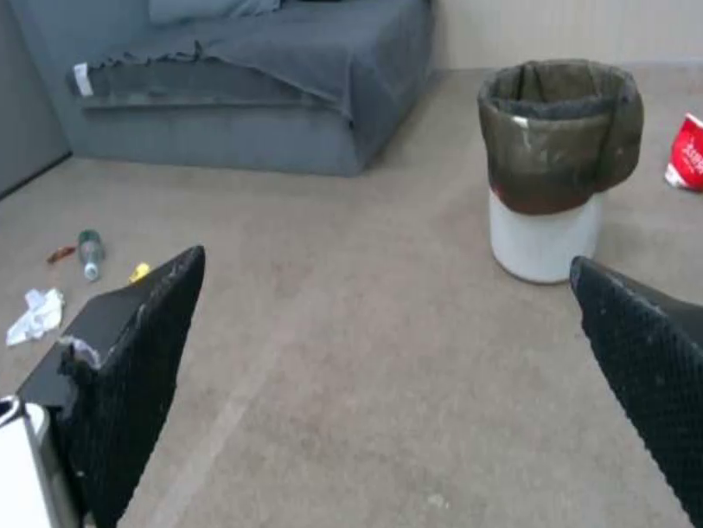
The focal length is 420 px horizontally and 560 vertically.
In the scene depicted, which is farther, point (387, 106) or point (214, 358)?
point (387, 106)

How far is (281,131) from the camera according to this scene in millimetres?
1287

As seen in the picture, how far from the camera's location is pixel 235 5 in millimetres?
1607

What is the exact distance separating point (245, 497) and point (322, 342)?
26.3 centimetres

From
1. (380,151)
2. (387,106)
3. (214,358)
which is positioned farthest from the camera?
(380,151)

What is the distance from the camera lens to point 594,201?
74.3 cm

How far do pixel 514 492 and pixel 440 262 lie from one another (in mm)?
429

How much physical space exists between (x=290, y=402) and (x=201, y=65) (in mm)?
919

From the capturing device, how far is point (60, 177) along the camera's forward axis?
1686 millimetres

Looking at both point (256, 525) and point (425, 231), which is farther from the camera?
point (425, 231)

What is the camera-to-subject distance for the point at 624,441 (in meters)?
0.58

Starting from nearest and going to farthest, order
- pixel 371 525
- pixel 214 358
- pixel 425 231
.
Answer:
pixel 371 525
pixel 214 358
pixel 425 231

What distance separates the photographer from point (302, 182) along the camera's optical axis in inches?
50.81

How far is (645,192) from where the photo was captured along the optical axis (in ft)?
3.19

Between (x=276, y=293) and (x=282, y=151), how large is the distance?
509 millimetres

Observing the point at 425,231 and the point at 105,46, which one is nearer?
the point at 425,231

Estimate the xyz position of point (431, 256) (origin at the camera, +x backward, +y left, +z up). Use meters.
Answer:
(-0.938, -0.174, 0.011)

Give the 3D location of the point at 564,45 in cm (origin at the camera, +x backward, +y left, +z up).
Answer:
(-156.5, -77.1, 59.4)

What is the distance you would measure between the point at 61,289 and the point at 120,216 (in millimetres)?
293

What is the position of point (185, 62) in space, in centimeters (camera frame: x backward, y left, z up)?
(-129.8, 51.4, 46.7)

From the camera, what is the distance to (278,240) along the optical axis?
1078 mm

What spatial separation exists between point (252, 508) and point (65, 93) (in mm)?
1654

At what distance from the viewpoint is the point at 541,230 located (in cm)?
76.7
